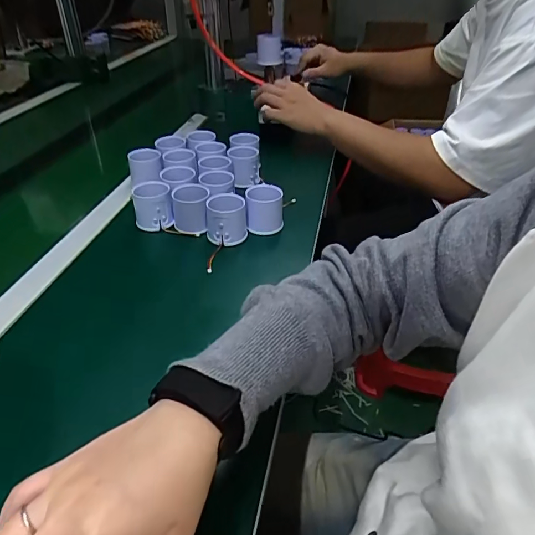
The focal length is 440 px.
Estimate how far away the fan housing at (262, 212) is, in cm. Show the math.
Edge pixels: (264, 183), (264, 235)
Physical size ≈ 7.4 cm
Size in pixels = 235 - 183 = 52 px
Depth = focal length × physical size / size in pixels = 440 × 7.4 / 52 = 62.6 cm
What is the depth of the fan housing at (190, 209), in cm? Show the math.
Edge pixels: (190, 183), (190, 234)
Physical size ≈ 7.3 cm
Size in pixels = 234 - 183 = 51 px
Depth = focal length × physical size / size in pixels = 440 × 7.3 / 51 = 63.0 cm
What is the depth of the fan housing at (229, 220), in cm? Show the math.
Edge pixels: (226, 193), (226, 247)
Physical size ≈ 7.4 cm
Size in pixels = 247 - 193 = 54 px
Depth = focal length × physical size / size in pixels = 440 × 7.4 / 54 = 60.3 cm
